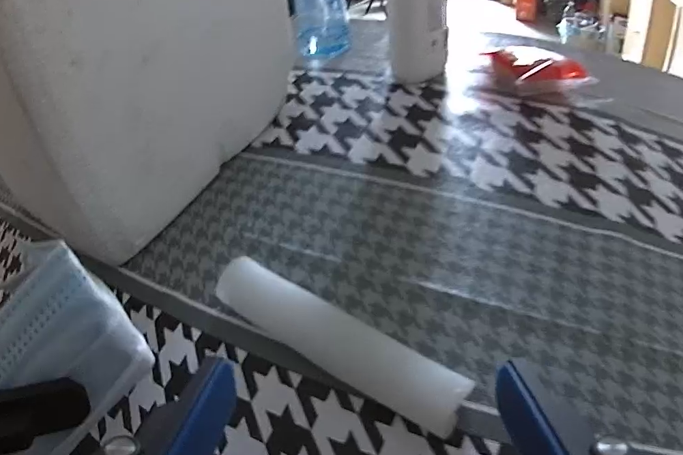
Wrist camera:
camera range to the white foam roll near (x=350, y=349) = 0.143 m
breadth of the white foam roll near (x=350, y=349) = 0.021 m
